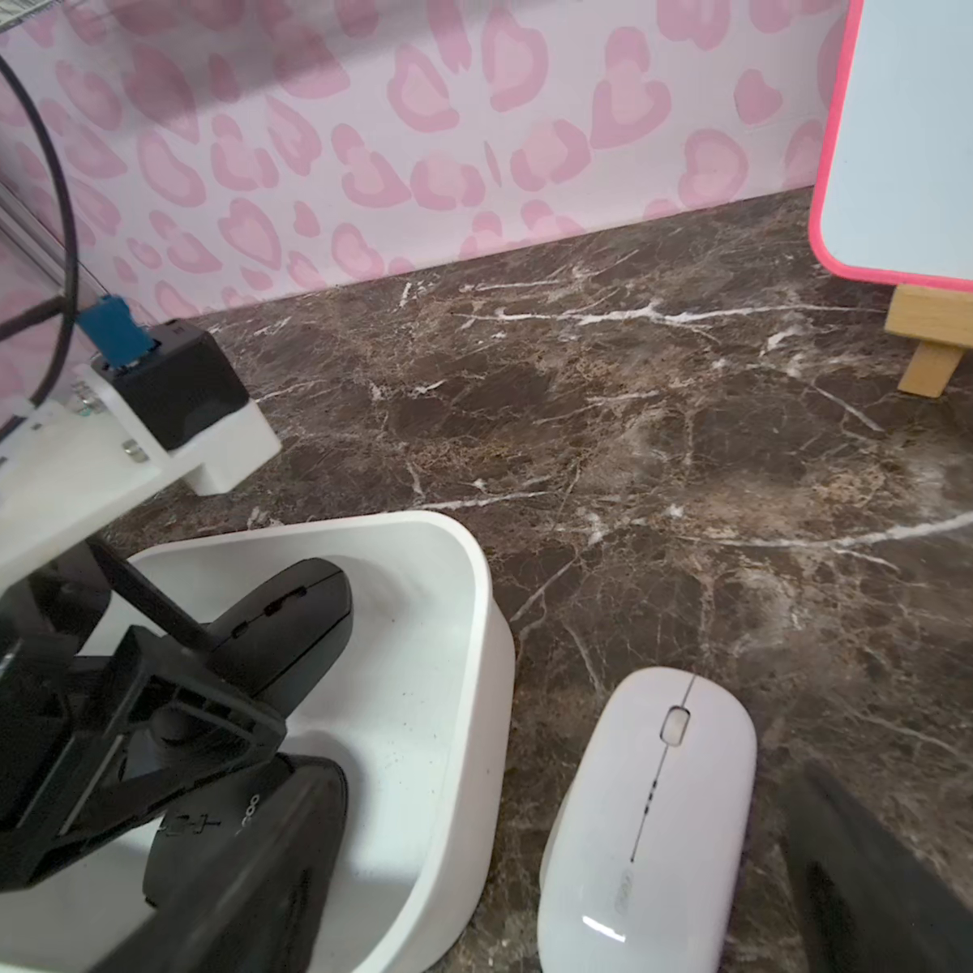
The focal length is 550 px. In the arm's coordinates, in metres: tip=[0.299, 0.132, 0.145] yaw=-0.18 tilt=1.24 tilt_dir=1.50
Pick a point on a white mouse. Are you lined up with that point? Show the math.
White mouse: at (654, 809)
Where the gripper would land if lowered vertically: (658, 903)
Error right in the picture ≈ 0.003 m
Error up in the picture ≈ 0.023 m
Picture right, in the arm's axes = (cos(yaw), sin(yaw)) = (cos(-0.18), sin(-0.18)) = (0.984, -0.179)
Picture up, in the arm's axes = (-sin(yaw), cos(yaw)) = (0.179, 0.984)
Move = error right × picture right + error up × picture up = 0.003 × (0.984, -0.179) + 0.023 × (0.179, 0.984) = (0.007, 0.022) m
Goal = tip + move = (0.299, 0.132) + (0.007, 0.022) = (0.306, 0.154) m
Length of the move = √(0.007² + 0.022²) = 0.023 m
Lined up (within 0.02 m)? 0.023 ≥ 0.02, so no
